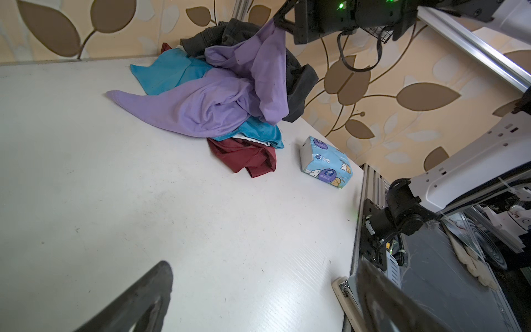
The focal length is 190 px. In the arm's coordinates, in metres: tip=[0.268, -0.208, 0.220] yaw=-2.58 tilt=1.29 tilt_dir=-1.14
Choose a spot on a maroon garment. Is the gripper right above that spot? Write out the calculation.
Maroon garment: at (241, 155)
Where the gripper would land: (191, 329)
Gap right in the picture ≈ 0.029 m
Gap up in the picture ≈ 0.282 m
Picture right, in the arm's axes = (cos(yaw), sin(yaw)) = (cos(-2.58), sin(-2.58)) = (-0.846, -0.533)
Picture up, in the arm's axes = (-sin(yaw), cos(yaw)) = (0.533, -0.846)
Move = gap right × picture right + gap up × picture up = 0.029 × (-0.846, -0.533) + 0.282 × (0.533, -0.846) = (0.126, -0.254) m
New position = tip + move = (0.268, -0.208) + (0.126, -0.254) = (0.394, -0.462) m
Distance to move = √(0.126² + (-0.254)²) = 0.284 m
Lined up (within 0.02 m)? 0.284 ≥ 0.02, so no
